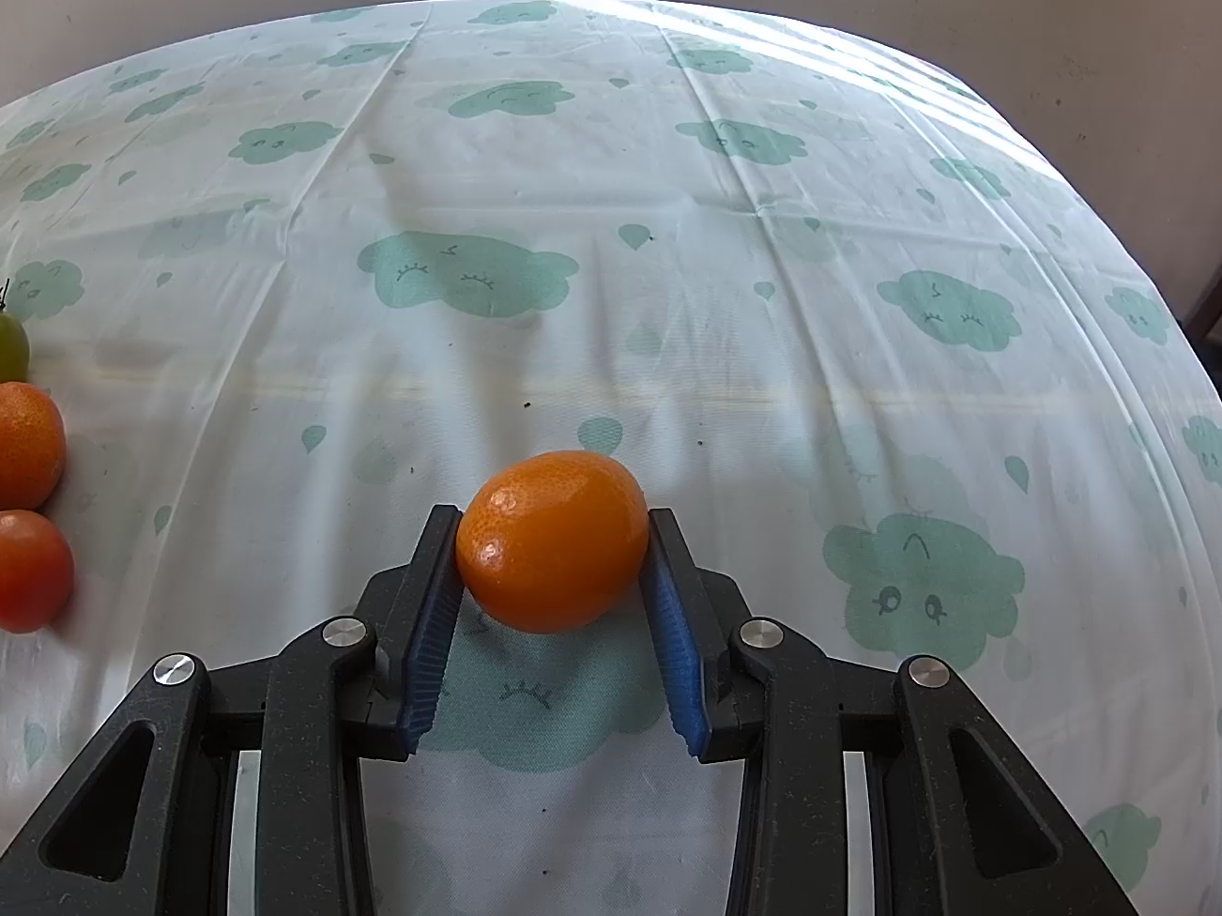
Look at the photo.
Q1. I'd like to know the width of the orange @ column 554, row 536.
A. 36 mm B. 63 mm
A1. A

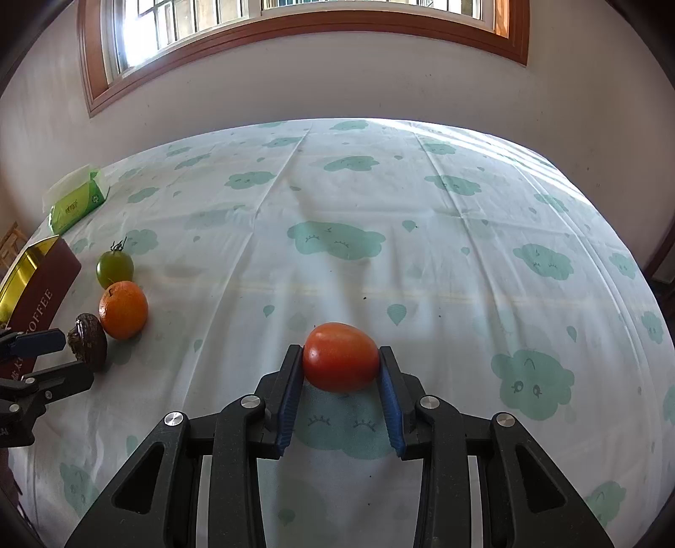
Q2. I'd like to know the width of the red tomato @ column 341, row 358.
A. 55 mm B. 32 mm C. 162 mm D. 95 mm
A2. B

